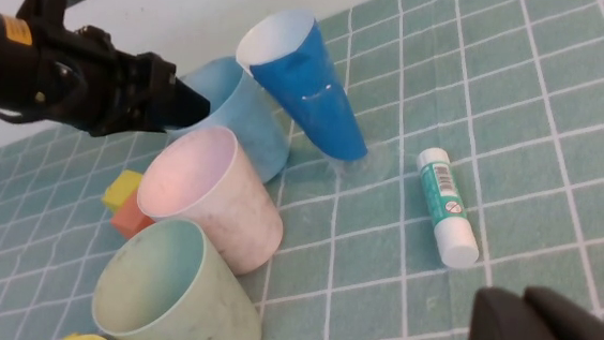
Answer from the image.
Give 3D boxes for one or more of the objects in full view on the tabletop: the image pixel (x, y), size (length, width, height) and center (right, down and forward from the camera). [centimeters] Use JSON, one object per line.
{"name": "white glue stick", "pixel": [457, 247], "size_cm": [8.0, 2.0, 2.0], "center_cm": [8.7, 2.3, 39.9]}

